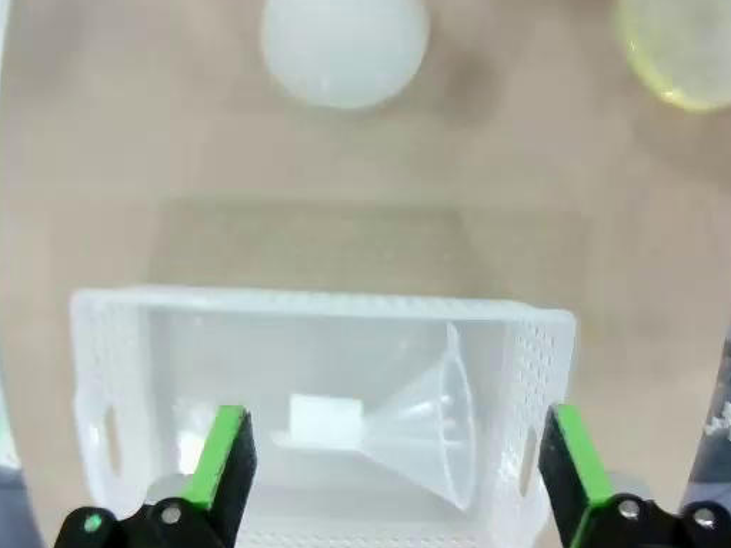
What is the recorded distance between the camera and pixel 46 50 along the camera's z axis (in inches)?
12.46

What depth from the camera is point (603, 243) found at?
337 mm

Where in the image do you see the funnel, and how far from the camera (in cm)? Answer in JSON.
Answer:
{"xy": [430, 406], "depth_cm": 35.6}

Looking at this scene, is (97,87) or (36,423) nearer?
(97,87)

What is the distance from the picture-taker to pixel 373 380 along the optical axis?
1.157ft

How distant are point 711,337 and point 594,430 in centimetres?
12.6

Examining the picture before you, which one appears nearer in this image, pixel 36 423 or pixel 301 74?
pixel 301 74

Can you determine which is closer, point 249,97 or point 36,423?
point 249,97

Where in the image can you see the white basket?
(112,330)

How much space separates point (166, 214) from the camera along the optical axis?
0.335 metres

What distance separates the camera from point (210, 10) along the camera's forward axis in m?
0.314

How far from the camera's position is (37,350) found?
1.148ft

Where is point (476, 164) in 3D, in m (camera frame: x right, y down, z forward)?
(0.073, -0.072, 0.329)

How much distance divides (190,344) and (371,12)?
0.857ft

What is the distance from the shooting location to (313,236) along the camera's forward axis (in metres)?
0.337

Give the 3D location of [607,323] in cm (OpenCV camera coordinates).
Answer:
(17.7, 3.5, 34.6)

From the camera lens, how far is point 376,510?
1.221ft

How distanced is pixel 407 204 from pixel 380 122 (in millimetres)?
57

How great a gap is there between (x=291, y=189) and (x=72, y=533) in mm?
273
